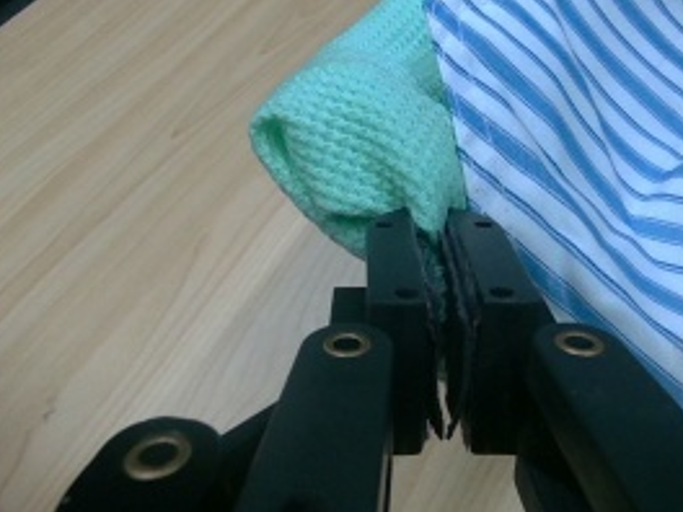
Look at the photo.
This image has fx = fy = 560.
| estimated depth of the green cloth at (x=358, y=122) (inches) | 4 |
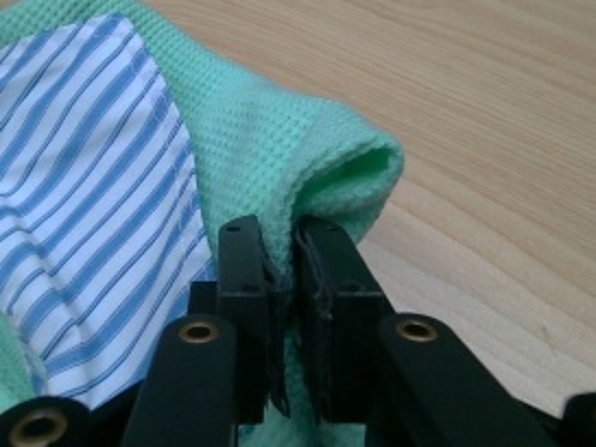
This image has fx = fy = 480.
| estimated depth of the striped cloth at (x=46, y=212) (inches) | 5 |
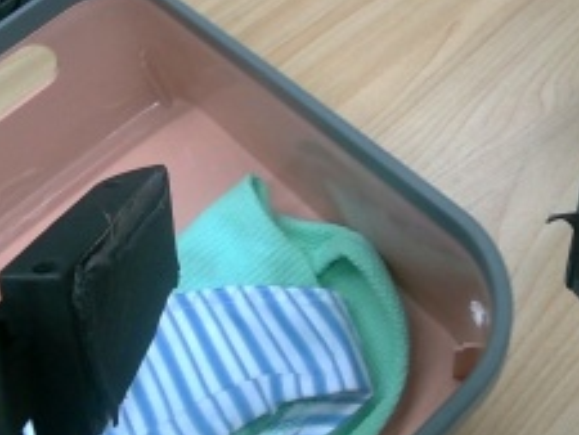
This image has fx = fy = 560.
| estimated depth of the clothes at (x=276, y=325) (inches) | 9 |
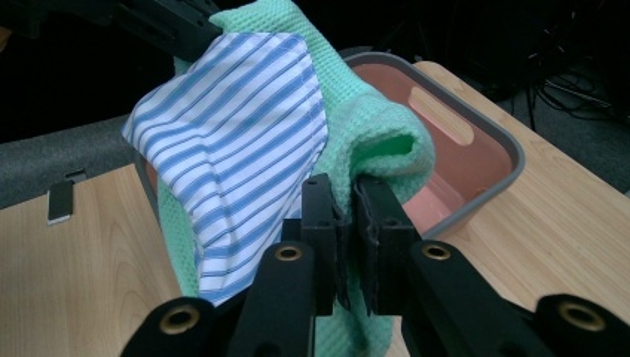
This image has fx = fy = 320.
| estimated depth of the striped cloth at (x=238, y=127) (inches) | 6 |
